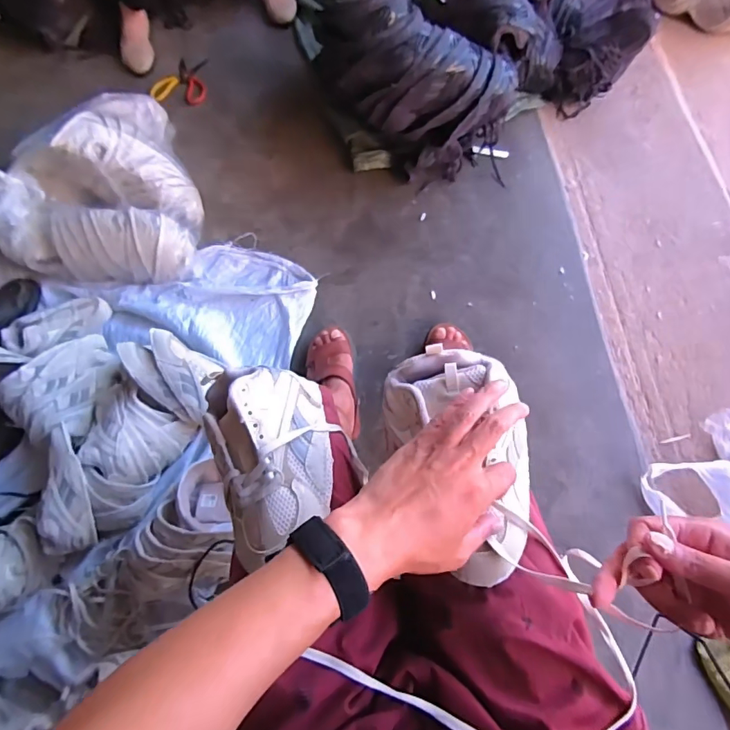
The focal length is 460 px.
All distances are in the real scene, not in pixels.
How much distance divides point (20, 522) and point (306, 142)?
102.5 centimetres

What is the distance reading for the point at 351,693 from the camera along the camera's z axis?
14.78 inches

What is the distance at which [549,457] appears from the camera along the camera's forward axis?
33.93 inches

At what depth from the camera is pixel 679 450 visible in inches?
33.83

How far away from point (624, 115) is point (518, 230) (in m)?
0.44

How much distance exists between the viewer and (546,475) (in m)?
0.85

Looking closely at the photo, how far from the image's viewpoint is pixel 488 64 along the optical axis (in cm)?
91.7

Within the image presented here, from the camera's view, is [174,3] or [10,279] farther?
[174,3]

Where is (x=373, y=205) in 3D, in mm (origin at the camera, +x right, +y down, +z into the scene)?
(22, -373, 1114)

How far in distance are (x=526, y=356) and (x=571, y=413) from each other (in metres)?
0.14

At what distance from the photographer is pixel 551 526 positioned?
0.80m

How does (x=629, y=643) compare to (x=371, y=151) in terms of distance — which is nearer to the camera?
(x=629, y=643)

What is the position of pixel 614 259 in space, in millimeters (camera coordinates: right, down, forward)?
(563, -233, 1031)

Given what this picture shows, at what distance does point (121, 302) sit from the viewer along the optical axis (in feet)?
3.38

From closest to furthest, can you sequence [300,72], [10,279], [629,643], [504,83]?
[629,643]
[504,83]
[10,279]
[300,72]

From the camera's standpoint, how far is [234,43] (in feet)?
4.34

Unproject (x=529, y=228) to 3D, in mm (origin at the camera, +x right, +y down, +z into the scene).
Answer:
(380, -310, 1065)

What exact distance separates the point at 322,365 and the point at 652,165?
933 mm

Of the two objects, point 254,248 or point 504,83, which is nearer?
point 504,83

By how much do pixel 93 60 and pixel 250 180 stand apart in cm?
54.4

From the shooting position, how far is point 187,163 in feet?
3.80

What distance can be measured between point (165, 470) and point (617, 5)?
1426 millimetres

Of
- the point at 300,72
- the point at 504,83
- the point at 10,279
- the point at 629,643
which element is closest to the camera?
the point at 629,643
